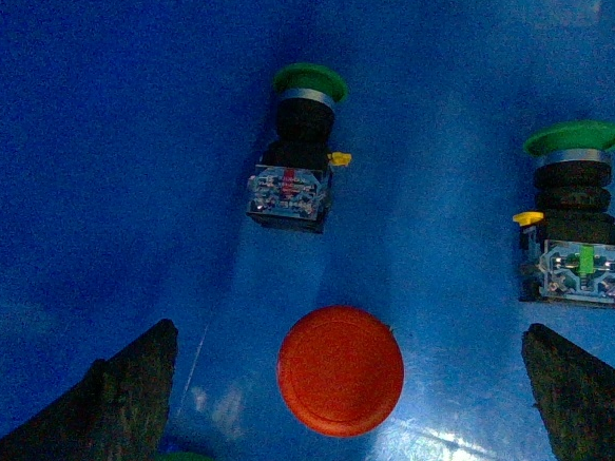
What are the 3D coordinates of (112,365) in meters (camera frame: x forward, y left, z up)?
(0.079, 0.037, -0.026)

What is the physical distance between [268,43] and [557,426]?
0.744 ft

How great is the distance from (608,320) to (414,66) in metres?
0.16

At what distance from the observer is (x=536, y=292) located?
0.18 metres

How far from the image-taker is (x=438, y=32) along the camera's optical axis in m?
0.24

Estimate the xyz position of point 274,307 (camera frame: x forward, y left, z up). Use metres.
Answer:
(0.202, 0.016, -0.037)

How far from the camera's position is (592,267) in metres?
0.17

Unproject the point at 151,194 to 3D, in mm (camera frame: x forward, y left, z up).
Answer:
(215, 80, 18)

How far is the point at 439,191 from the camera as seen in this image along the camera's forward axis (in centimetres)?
21.6

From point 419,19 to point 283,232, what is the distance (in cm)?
14.9

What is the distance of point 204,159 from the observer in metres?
0.22

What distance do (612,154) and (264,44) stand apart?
19.4cm

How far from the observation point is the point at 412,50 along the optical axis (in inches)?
9.45

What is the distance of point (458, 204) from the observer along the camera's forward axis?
0.700 ft

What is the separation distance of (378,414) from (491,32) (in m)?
0.22

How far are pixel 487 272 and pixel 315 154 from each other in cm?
10.0

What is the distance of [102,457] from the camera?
0.07 meters

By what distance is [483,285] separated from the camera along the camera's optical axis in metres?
0.20
